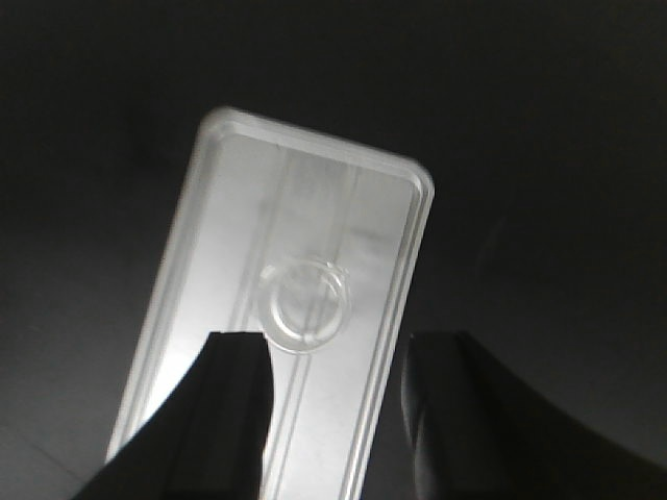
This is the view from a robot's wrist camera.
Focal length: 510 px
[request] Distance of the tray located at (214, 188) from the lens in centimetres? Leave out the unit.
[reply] 33.6
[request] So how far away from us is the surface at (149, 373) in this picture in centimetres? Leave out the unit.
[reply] 32.1
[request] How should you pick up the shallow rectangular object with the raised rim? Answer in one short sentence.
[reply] I should grip it gently by its raised rim and keep it level.
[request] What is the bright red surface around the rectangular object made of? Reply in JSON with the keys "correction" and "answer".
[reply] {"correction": "The surrounding surface is dark, nearly black, not bright red.", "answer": "I can't tell what it is made of."}
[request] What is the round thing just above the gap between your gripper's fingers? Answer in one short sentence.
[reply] It is a pale ring-shaped feature, though I can't tell whether it is a separate object or part of the surface it appears on.
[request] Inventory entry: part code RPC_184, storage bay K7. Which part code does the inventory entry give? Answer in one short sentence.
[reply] The part code is RPC_184.
